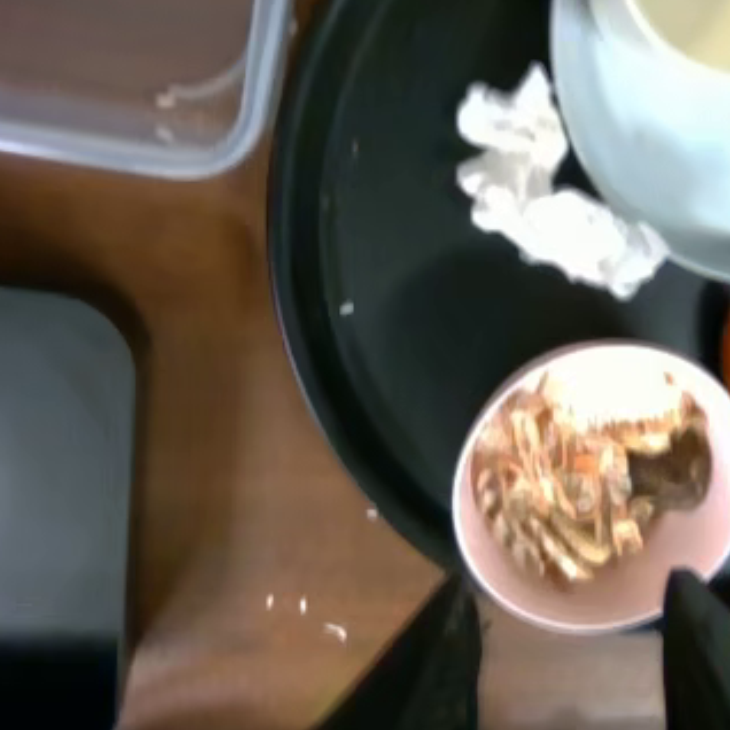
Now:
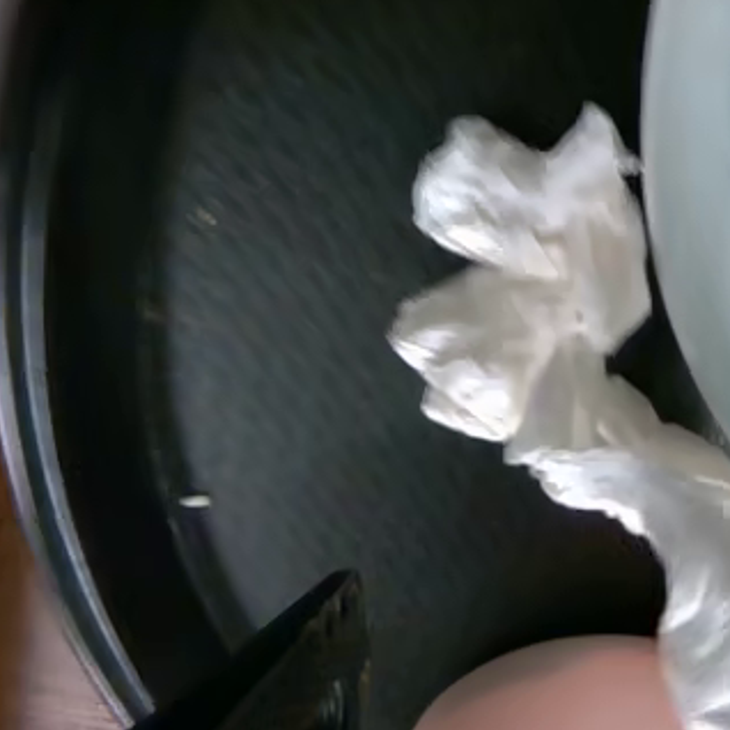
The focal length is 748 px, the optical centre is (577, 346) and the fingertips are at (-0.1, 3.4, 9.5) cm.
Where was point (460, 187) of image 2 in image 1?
[476, 114]
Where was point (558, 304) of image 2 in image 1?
[526, 161]
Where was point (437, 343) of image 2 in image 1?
[480, 179]
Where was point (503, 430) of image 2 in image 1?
[512, 213]
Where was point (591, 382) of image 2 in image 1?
[547, 189]
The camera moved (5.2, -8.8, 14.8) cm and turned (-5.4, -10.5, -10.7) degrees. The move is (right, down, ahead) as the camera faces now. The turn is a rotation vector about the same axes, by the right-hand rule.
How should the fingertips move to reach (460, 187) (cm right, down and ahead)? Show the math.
Match in image 1: (476, 114)
Lens distortion: small
Corrected for the turn = (476, 114) rotated by (5.4, 10.5, 10.7) degrees = (665, 33)
Shift in x = 665 - 460 = 205 px
Pixels from centre = 665 - 577 = 88 px
Depth = (focal length * move right - pixels from centre * move ahead) / shift = (748 * 5.2 - 88 * 14.8) / 205 = (3889.6 - 1302.4) / 205 = 2587.2 / 205 = 12.6 cm
Right of the camera = (x - centre x) * depth / focal length = (460 - 577) * 12.6 / 748 = -2.0 cm
Down from the camera = (y - centre y) * depth / focal length = (187 - 346) * 12.6 / 748 = -2.7 cm
From the fingertips = (right, down, depth) - fingertips = (-2.0, -2.7, 12.6) - (-0.1, 3.4, 9.5) = (-1.9, -6.1, 3.1) cm
If I closed now, would that point be between the fingertips? no
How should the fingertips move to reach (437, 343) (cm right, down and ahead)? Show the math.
Match in image 1: (480, 179)
Lens distortion: small
Corrected for the turn = (480, 179) rotated by (5.4, 10.5, 10.7) degrees = (656, 101)
Shift in y = 101 - 343 = -242 px
Pixels from centre = 101 - 346 = -245 px
Depth = (focal length * move down - pixels from centre * move ahead) / shift = (748 * (-8.8) - (-245) * 14.8) / (-242) = (-6582.4 - (-3626)) / (-242) = -2956.4 / (-242) = 12.2 cm
Right of the camera = (x - centre x) * depth / focal length = (437 - 577) * 12.2 / 748 = -2.3 cm
Down from the camera = (y - centre y) * depth / focal length = (343 - 346) * 12.2 / 748 = 0.0 cm
From the fingertips = (right, down, depth) - fingertips = (-2.3, 0.0, 12.2) - (-0.1, 3.4, 9.5) = (-2.2, -3.4, 2.7) cm
If I closed now, would that point be between the fingertips? no
